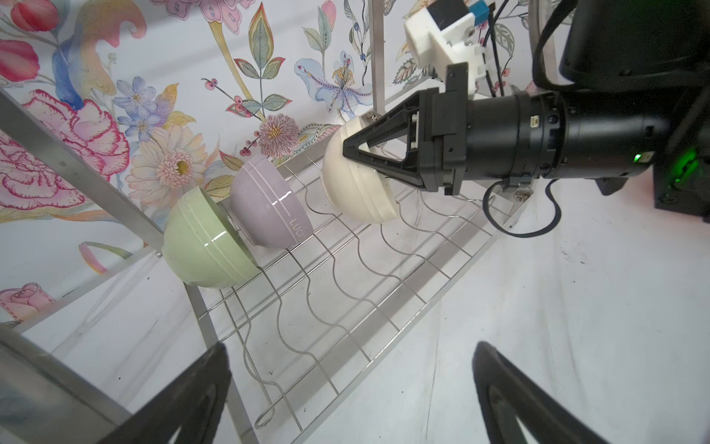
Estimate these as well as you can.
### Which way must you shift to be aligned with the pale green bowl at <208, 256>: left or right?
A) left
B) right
A

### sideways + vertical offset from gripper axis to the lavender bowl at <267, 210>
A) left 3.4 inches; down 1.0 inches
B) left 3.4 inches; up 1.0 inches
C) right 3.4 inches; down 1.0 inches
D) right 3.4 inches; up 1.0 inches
A

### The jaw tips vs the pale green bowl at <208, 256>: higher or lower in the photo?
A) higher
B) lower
B

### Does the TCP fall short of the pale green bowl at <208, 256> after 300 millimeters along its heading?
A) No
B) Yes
A

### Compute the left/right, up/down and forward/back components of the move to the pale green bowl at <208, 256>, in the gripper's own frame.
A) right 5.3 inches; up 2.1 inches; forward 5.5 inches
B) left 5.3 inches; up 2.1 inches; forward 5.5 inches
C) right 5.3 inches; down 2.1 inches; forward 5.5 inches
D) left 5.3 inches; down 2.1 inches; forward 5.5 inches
D

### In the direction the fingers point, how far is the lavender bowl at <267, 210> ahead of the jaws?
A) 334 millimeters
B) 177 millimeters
B

